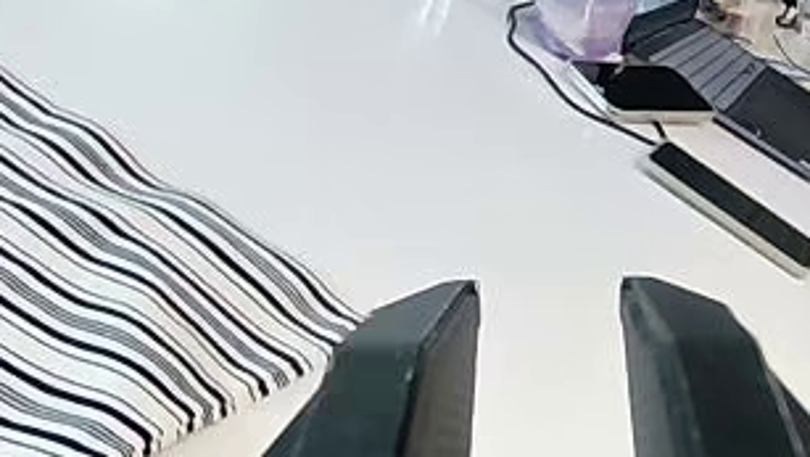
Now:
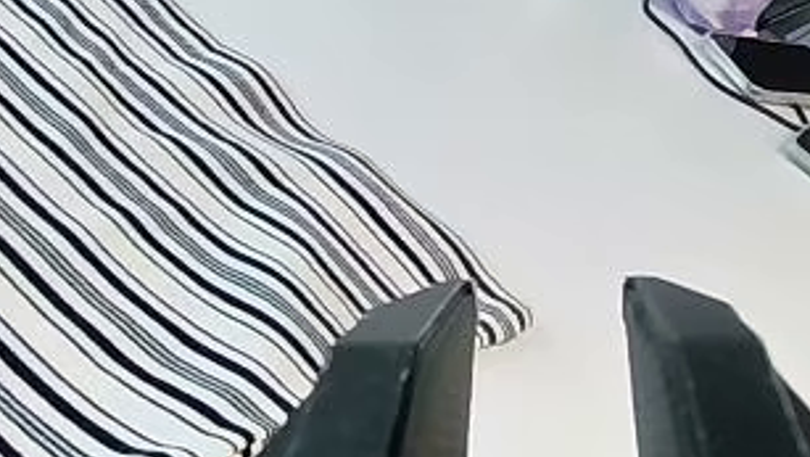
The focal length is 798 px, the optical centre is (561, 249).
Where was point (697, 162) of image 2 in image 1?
[555, 184]
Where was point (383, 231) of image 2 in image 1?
[231, 268]
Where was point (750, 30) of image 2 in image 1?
[614, 55]
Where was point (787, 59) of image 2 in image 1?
[648, 80]
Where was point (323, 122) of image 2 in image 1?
[167, 173]
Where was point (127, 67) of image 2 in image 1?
out of view
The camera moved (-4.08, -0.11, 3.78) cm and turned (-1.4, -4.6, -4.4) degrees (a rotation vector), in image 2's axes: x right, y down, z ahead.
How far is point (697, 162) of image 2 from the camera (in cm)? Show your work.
Same point in image 1: (555, 184)
Lens distortion: small
Corrected for the turn = (555, 184) rotated by (1.4, 4.6, 4.4) degrees = (625, 166)
Disparity in x = 625 − 697 = -72 px
Pixels from centre = 625 − 561 = 64 px
Depth = (focal length × move right − pixels from centre × move ahead) ÷ disparity = (798 × (-4.08) − 64 × 3.78) ÷ (-72) = (-3255.84 − 241.92) ÷ (-72) = -3497.76 ÷ (-72) = 48.6 cm
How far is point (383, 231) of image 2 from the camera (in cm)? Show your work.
Same point in image 1: (231, 268)
Lens distortion: small
Corrected for the turn = (231, 268) rotated by (1.4, 4.6, 4.4) degrees = (304, 226)
Disparity in x = 304 − 383 = -79 px
Pixels from centre = 304 − 561 = -257 px
Depth = (focal length × move right − pixels from centre × move ahead) ÷ disparity = (798 × (-4.08) − (-257) × 3.78) ÷ (-79) = (-3255.84 − (-971.46)) ÷ (-79) = -2284.38 ÷ (-79) = 28.9 cm
